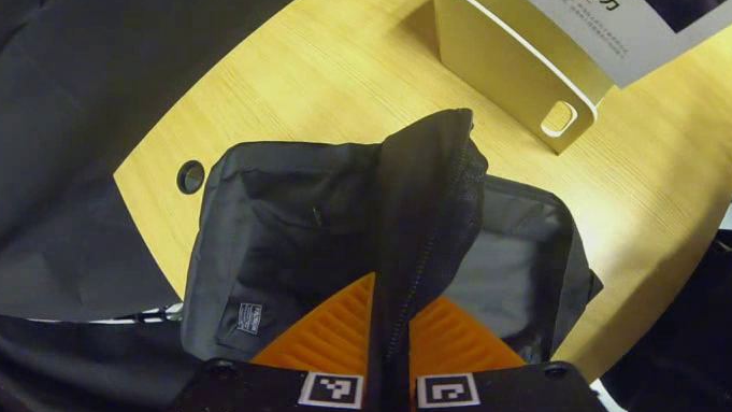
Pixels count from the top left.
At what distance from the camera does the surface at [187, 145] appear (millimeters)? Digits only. 480
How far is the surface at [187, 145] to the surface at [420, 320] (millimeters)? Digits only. 492
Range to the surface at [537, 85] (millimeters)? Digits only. 282
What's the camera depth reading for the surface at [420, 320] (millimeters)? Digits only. 116
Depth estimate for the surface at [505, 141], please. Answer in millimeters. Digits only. 392
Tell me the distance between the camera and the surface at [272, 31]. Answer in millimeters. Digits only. 472
